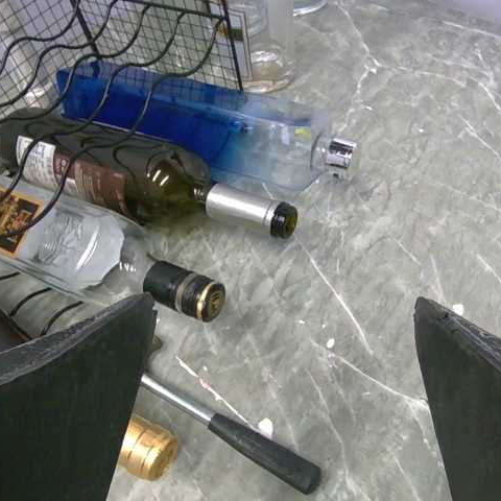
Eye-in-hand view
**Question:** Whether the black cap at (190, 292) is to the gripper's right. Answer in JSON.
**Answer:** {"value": false}

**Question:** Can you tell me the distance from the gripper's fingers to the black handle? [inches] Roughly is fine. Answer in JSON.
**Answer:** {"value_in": 7}

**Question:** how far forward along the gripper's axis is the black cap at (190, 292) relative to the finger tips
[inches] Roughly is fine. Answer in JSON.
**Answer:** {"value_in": 3}

